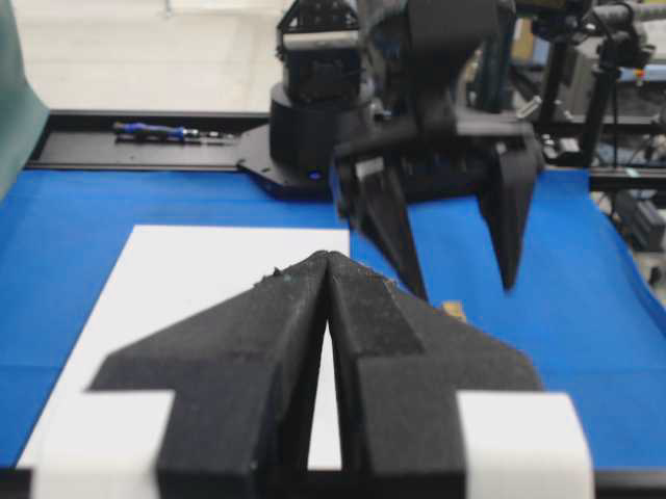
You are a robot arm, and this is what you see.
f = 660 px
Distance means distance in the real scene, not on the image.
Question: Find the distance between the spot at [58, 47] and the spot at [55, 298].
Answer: 3.16 m

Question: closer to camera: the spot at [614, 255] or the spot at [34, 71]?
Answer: the spot at [614, 255]

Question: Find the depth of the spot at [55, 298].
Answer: 0.59 m

